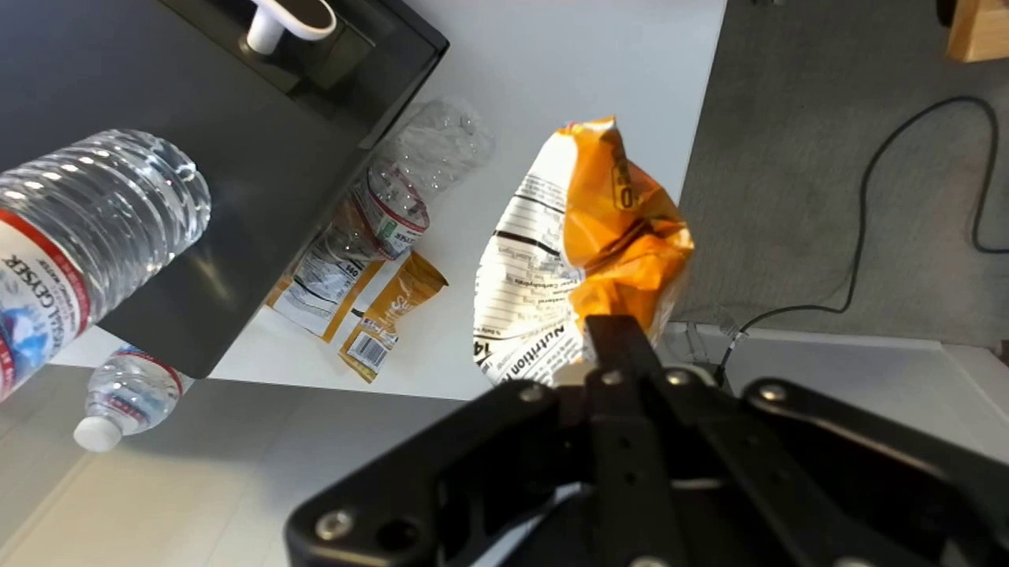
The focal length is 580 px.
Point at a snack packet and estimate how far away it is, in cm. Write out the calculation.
Location: (590, 246)
Edge pixels: (499, 222), (672, 308)
Span in the image = √((672 − 499)² + (308 − 222)²) = 193 px
Physical span ≈ 6.0 cm
Distance = focal length × physical span / span in the image = 580 × 6.0 / 193 = 18.0 cm
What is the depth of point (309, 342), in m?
0.611
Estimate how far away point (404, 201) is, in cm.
47.4
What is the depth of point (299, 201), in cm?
30.0
